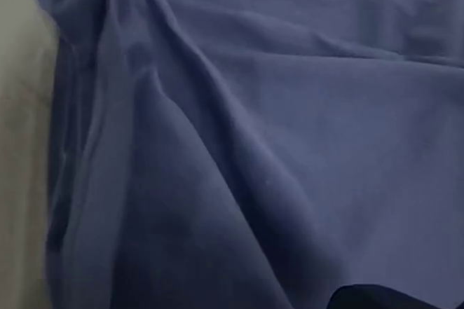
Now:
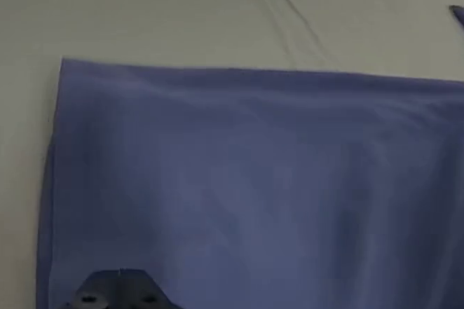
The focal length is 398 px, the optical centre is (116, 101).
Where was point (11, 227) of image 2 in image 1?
out of view
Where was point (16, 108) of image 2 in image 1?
out of view
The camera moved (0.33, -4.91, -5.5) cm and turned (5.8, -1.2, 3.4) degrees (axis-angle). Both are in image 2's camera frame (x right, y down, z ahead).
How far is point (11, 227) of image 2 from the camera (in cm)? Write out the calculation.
Same point in image 1: out of view, so can't triangulate
Estimated depth: about 20.3 cm
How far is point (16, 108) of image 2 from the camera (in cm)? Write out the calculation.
Same point in image 1: out of view, so can't triangulate
Estimated depth: about 24.7 cm
